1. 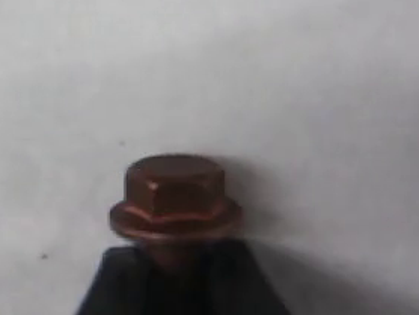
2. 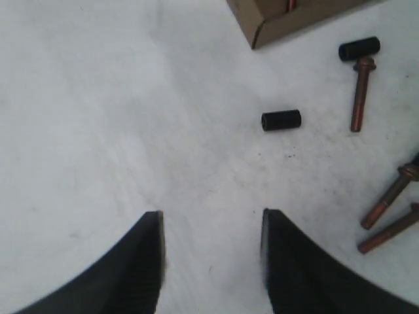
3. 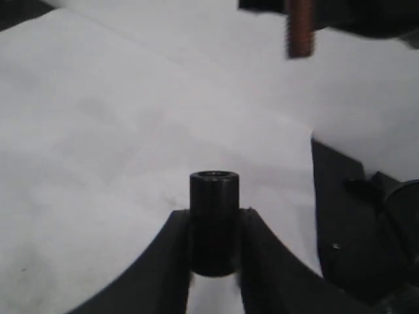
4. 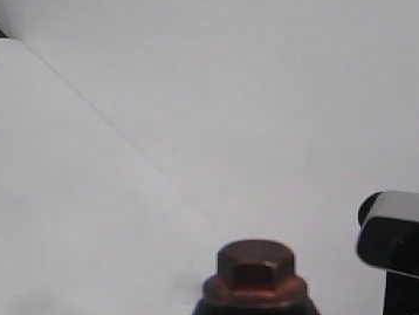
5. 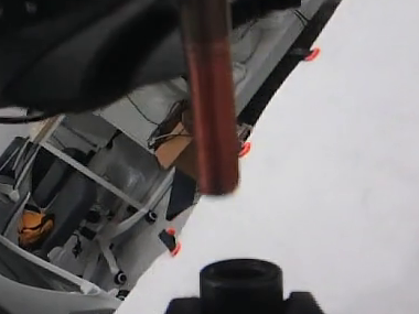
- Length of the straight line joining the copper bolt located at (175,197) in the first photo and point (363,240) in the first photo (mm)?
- That's roughly 28 millimetres.
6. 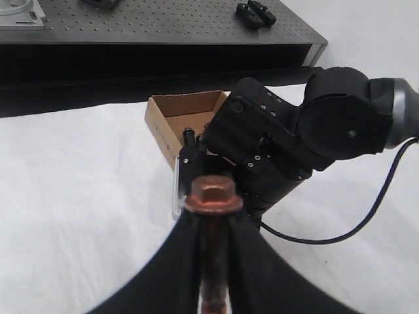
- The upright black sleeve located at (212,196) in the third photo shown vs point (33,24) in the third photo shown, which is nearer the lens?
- The upright black sleeve located at (212,196) in the third photo shown is the nearer one.
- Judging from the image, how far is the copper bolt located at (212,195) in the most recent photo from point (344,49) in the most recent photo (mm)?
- That's roughly 869 millimetres.
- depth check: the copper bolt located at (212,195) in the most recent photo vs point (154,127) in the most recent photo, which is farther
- Point (154,127) in the most recent photo is the more distant one.
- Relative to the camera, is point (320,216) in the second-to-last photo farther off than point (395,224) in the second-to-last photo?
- yes
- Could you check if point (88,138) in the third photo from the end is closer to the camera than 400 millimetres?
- no
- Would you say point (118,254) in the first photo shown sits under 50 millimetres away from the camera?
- no
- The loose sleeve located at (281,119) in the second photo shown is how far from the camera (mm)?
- Maybe 301 millimetres.
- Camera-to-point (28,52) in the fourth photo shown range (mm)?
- About 770 millimetres.
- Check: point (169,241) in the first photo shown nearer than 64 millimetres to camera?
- no
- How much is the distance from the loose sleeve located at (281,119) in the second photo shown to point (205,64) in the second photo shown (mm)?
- Just about 95 millimetres.
